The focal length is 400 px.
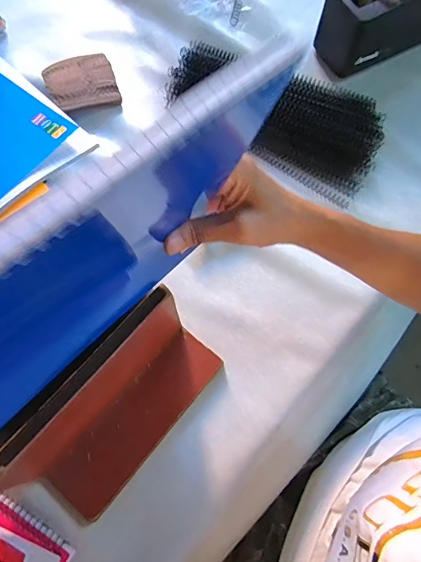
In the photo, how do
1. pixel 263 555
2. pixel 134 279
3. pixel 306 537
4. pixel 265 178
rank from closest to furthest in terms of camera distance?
pixel 265 178 < pixel 134 279 < pixel 306 537 < pixel 263 555

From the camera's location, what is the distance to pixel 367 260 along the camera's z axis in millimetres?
343

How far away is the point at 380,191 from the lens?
20.66 inches

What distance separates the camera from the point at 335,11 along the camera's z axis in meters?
0.526

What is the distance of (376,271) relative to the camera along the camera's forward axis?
0.358 meters

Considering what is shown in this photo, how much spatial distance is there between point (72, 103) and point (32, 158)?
0.124m

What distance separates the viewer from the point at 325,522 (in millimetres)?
443

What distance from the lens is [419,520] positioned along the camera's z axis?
0.254 m

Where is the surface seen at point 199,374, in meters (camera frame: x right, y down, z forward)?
(-0.012, 0.100, 0.430)

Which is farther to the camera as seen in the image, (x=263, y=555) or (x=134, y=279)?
(x=263, y=555)

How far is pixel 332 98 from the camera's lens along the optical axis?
0.537 m

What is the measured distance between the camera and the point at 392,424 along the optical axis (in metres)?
0.510

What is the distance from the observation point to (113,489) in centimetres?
40.0

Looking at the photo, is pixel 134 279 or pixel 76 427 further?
pixel 76 427

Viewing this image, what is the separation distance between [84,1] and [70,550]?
2.458ft

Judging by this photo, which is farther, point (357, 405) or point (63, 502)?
point (357, 405)

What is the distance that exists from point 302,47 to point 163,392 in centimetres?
52.7

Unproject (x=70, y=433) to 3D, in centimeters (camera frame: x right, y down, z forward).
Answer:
(-13.2, 14.3, 37.6)

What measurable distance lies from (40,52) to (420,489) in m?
0.711

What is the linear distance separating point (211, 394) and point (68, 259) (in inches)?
8.71

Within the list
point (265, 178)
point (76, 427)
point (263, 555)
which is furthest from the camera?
point (263, 555)

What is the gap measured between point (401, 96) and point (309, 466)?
52.9 cm

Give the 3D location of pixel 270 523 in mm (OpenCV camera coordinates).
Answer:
(79, 320, 532)
